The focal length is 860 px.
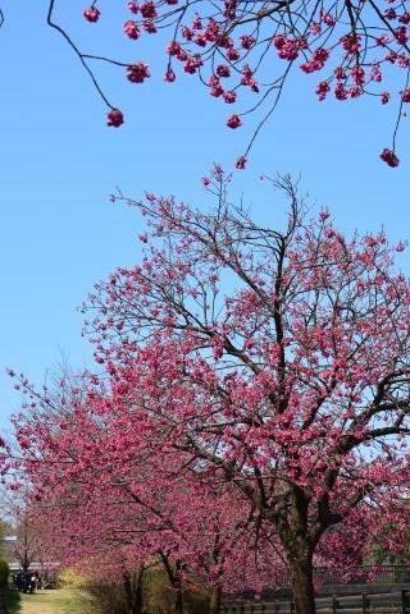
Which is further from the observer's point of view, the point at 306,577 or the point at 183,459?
the point at 183,459

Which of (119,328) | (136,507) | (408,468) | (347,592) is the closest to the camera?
(408,468)

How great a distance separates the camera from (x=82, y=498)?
14297 mm

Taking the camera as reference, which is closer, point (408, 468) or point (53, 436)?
point (408, 468)

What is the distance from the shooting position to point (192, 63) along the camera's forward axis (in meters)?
5.75

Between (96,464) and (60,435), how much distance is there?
360 centimetres

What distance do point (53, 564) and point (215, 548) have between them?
42.4 feet

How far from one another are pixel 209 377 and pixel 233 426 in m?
0.75

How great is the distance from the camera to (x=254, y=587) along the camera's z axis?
2224cm

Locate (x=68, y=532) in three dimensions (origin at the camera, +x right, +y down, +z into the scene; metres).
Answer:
(-3.42, 5.67, 21.49)

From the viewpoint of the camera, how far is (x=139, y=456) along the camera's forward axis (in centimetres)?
1097

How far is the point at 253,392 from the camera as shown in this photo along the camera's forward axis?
446 inches

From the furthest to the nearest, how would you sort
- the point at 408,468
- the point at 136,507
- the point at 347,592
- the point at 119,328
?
the point at 347,592 → the point at 136,507 → the point at 119,328 → the point at 408,468

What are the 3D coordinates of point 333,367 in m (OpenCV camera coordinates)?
(1.71, 0.81, 11.30)

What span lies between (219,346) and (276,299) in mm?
1124

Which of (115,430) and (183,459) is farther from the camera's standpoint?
(183,459)

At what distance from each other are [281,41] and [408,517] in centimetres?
811

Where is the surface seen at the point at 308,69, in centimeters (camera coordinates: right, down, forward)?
(67, -155, 561)

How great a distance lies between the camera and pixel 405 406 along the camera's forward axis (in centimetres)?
1101

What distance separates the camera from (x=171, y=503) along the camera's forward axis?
62.0 ft

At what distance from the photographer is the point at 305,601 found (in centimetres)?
1173

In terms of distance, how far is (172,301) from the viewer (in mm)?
12938

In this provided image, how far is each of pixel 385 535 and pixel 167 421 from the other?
178 inches
